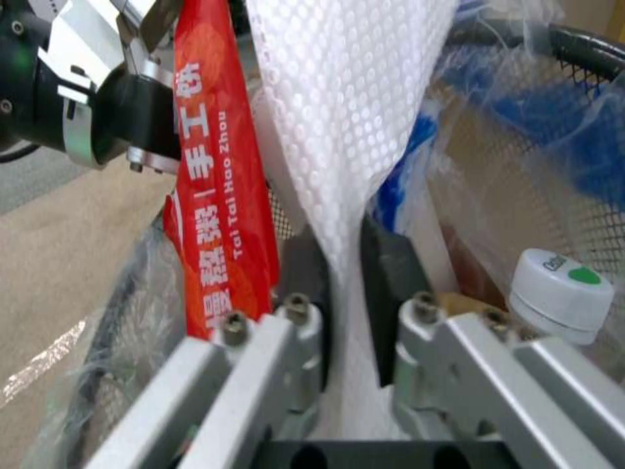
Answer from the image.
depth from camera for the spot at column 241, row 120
Approximately 5.9in.
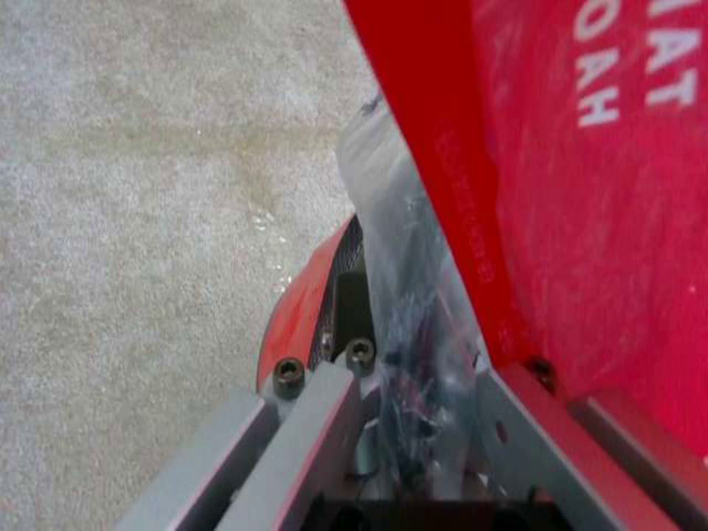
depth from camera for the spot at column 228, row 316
Approximately 16.8in.
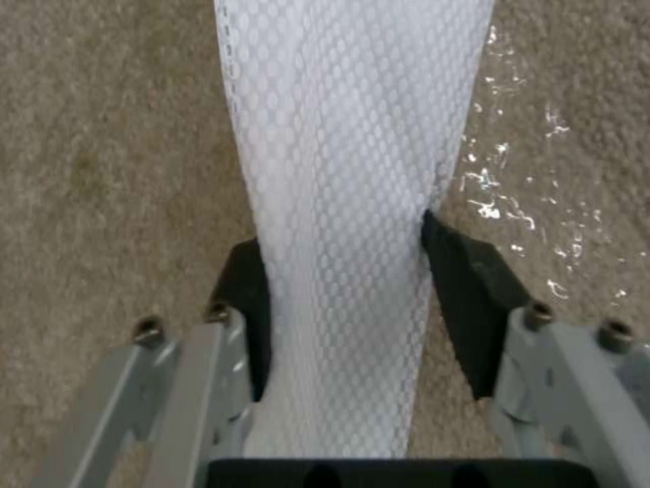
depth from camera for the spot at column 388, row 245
Approximately 4.9in.
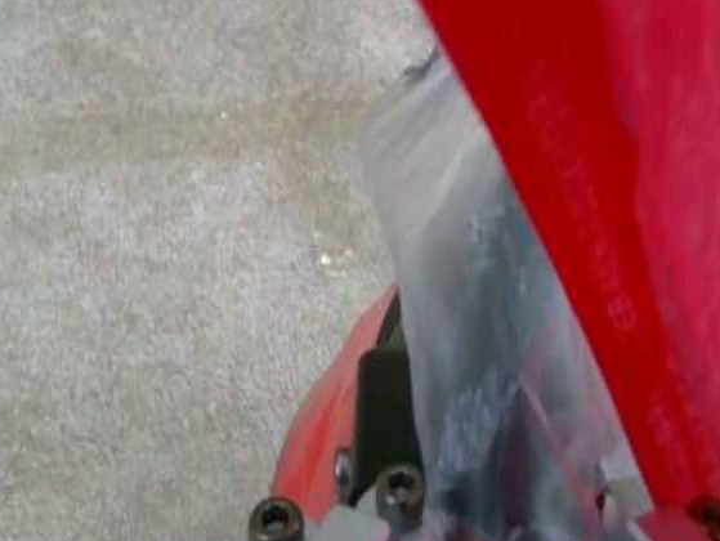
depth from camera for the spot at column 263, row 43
Approximately 24.0in.
